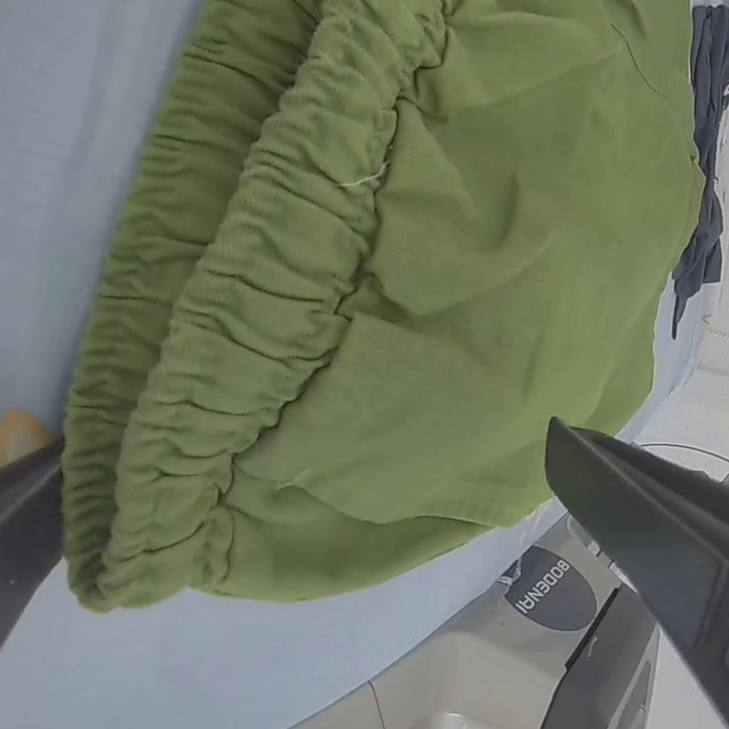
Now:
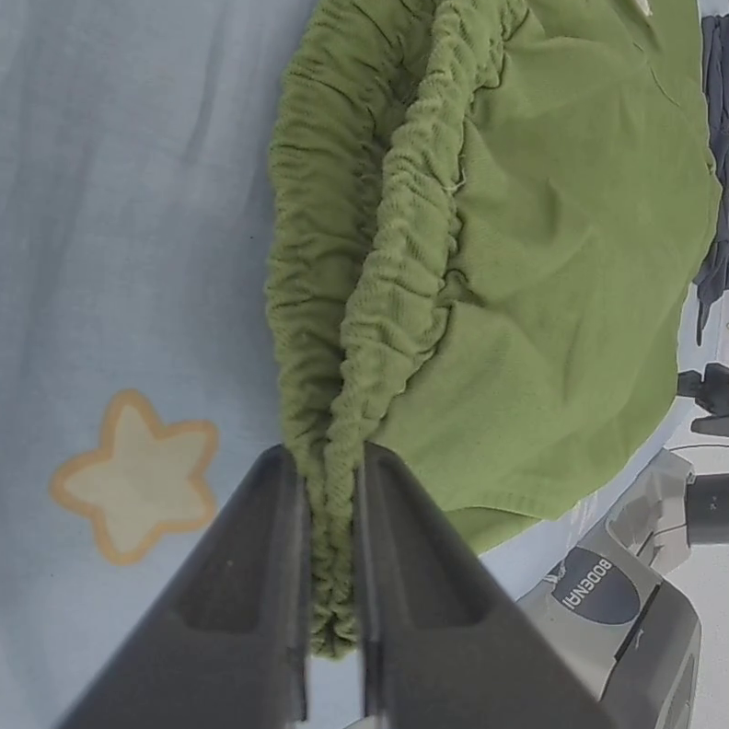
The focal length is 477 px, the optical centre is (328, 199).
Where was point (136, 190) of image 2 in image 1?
[4, 203]
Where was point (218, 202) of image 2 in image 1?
[102, 215]
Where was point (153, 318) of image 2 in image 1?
[30, 341]
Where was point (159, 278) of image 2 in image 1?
[35, 299]
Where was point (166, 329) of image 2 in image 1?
[45, 353]
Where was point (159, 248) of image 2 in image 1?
[34, 267]
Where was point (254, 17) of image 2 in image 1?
[150, 1]
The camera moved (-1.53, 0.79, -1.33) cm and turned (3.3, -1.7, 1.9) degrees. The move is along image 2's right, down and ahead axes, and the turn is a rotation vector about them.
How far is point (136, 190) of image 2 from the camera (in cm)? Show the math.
In image 1: (4, 203)
Lens distortion: too large to triangulate
Depth by eye ~ 8.2 cm
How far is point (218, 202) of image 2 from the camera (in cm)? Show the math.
In image 1: (102, 215)
Lens distortion: too large to triangulate
Depth by eye ~ 9.3 cm
